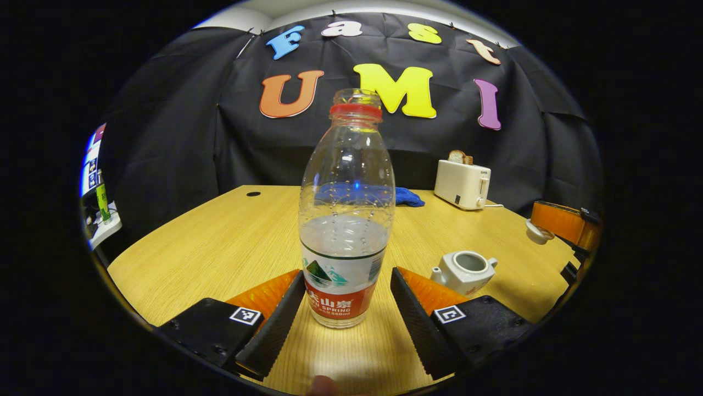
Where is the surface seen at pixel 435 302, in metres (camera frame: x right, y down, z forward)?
(0.055, 0.074, 0.088)

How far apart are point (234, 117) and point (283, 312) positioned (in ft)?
2.93

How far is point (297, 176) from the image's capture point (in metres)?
0.70

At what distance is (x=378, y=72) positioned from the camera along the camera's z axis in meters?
0.54

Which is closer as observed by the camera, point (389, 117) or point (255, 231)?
point (255, 231)

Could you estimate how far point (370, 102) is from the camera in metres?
0.09

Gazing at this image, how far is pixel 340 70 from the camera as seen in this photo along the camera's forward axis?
0.55 metres

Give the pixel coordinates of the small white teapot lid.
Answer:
[538, 232]

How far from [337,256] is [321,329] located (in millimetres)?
121

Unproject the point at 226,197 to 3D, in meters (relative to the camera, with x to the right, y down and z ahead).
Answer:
(-0.436, -0.021, 0.507)

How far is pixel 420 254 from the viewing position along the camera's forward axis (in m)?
0.27

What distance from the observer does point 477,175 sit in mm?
421

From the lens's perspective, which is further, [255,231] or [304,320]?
[255,231]

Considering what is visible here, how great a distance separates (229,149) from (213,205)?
1.316 feet

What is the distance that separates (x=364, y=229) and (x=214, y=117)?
941 millimetres

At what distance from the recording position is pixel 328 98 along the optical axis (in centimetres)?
59.3

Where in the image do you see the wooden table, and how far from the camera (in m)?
(219, 247), 0.242 m

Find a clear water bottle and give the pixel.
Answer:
(347,220)

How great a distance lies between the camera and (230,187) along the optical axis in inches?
28.06

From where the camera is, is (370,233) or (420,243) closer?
(370,233)
